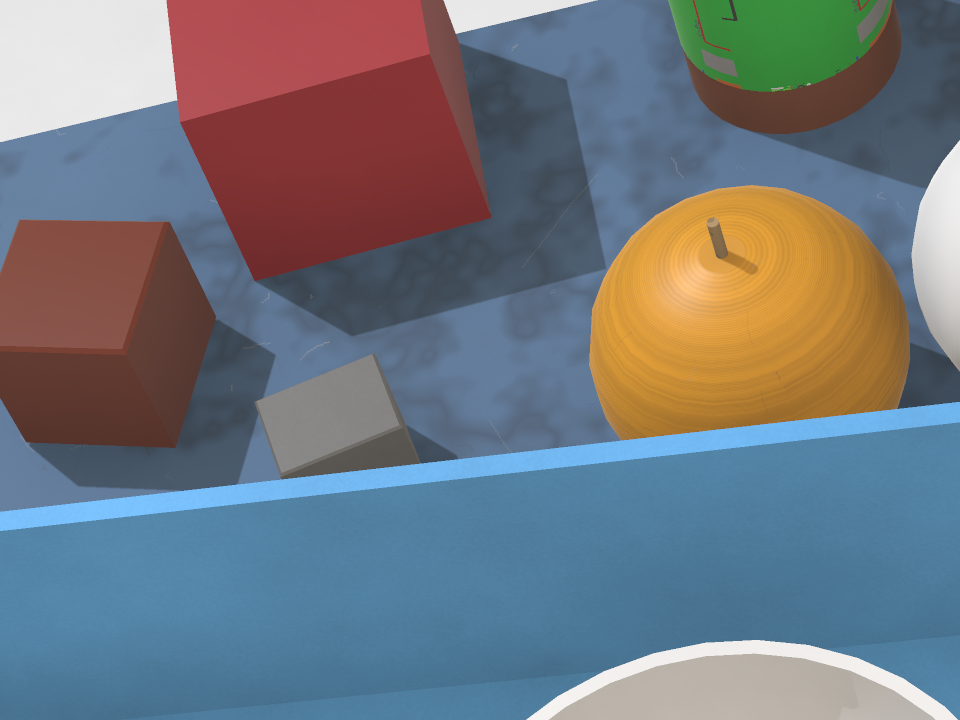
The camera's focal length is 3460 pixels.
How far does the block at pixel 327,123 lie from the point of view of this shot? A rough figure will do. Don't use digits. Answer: seven hundred sixty-three millimetres
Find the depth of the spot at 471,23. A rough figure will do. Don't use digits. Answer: one thousand six hundred eighty-four millimetres
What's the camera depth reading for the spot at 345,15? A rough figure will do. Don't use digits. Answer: seven hundred sixty-four millimetres
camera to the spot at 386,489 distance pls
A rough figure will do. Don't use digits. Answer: six hundred sixty millimetres
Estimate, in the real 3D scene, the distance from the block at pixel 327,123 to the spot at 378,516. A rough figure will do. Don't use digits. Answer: one hundred twenty-seven millimetres
